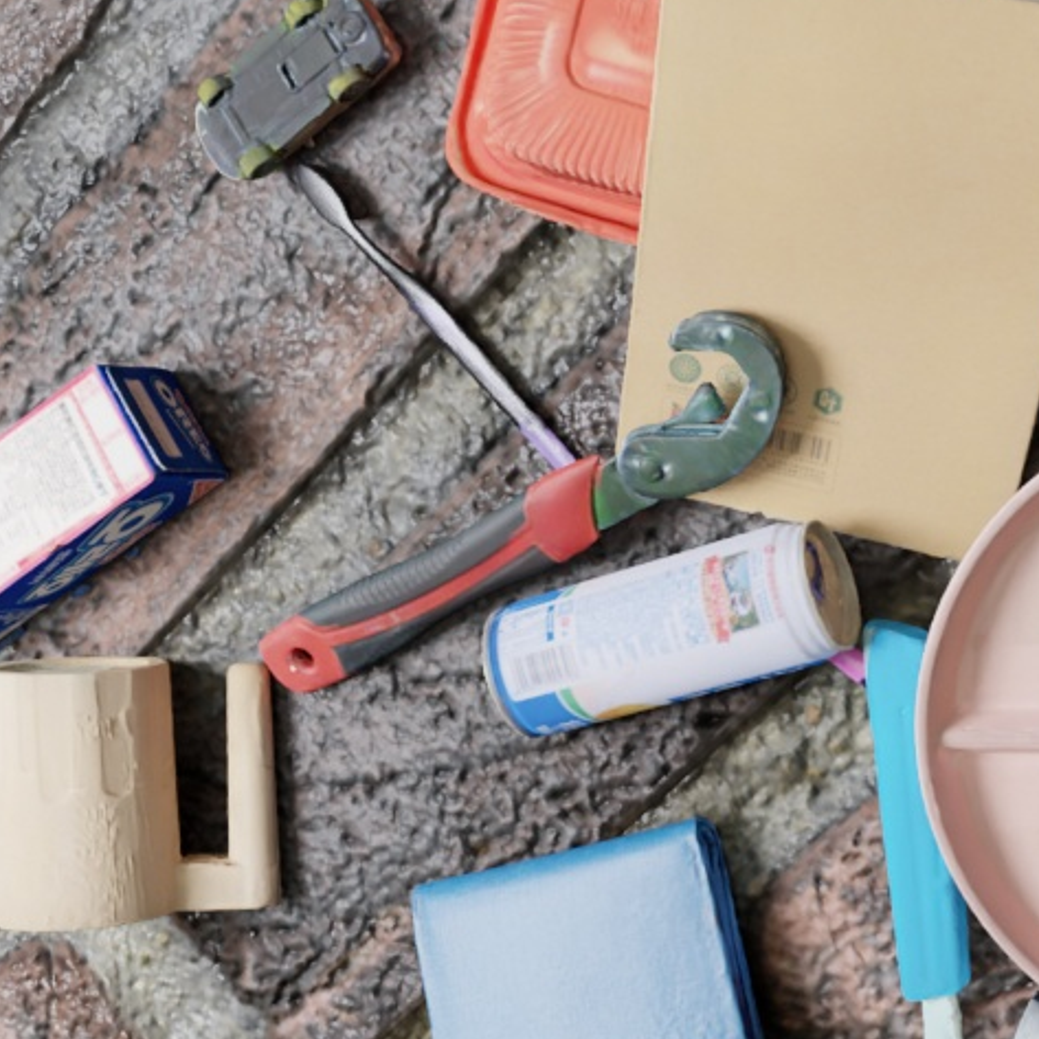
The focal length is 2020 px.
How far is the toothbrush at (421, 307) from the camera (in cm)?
79.5
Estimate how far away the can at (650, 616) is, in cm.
74.9
